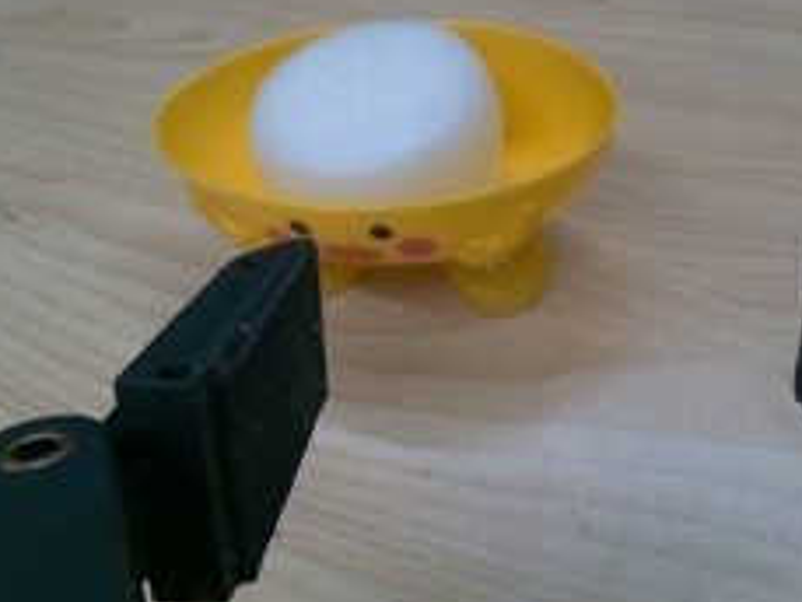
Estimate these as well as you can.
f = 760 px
1. Is the 0.1m opening of the gripper wide enough for the white ball?
yes
2. where is the white ball at (372, 113) relative to the yellow bowl at (471, 236) in camera left/right, up/down, forward/back terms? Answer in m. A rough figure will do.
left 0.02m, up 0.03m and back 0.00m
